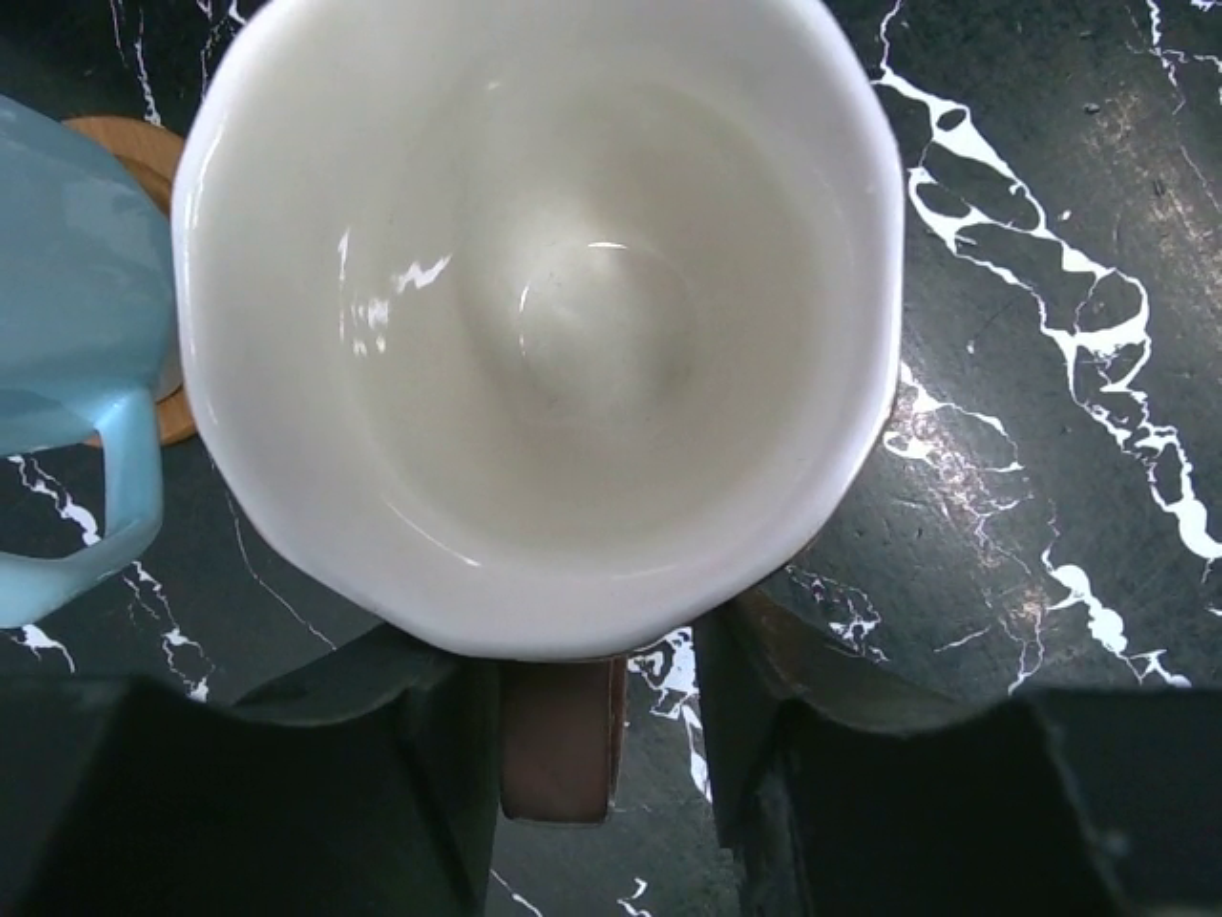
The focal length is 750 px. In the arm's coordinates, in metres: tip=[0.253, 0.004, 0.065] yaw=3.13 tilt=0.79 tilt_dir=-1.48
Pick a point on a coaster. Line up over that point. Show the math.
Coaster: pixel (146, 148)
Going straight down, the gripper lands at: (604, 562)
Gap right in the image ~ -0.128 m
Gap up in the image ~ 0.099 m
Image right, in the arm's axes = (cos(yaw), sin(yaw)) = (cos(3.13), sin(3.13)) = (-1.000, 0.012)
Image up, in the arm's axes = (-sin(yaw), cos(yaw)) = (-0.012, -1.000)
Move = gap right * image right + gap up * image up = -0.128 * (-1.000, 0.012) + 0.099 * (-0.012, -1.000) = (0.127, -0.101) m
Target = tip + move = (0.253, 0.004) + (0.127, -0.101) = (0.380, -0.097) m
Distance to move = sqrt(0.127**2 + (-0.101)**2) = 0.162 m
Lined up already (within 0.02 m)? 0.162 >= 0.02, so no
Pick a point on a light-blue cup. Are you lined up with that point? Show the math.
Light-blue cup: pixel (86, 258)
Going straight down, the gripper lands at: (604, 562)
Gap right in the image ~ -0.103 m
Gap up in the image ~ 0.059 m
Image right, in the arm's axes = (cos(yaw), sin(yaw)) = (cos(3.13), sin(3.13)) = (-1.000, 0.012)
Image up, in the arm's axes = (-sin(yaw), cos(yaw)) = (-0.012, -1.000)
Move = gap right * image right + gap up * image up = -0.103 * (-1.000, 0.012) + 0.059 * (-0.012, -1.000) = (0.102, -0.060) m
Target = tip + move = (0.253, 0.004) + (0.102, -0.060) = (0.355, -0.056) m
Distance to move = sqrt(0.102**2 + (-0.060)**2) = 0.118 m
Lined up (within 0.02 m)? 0.118 >= 0.02, so no
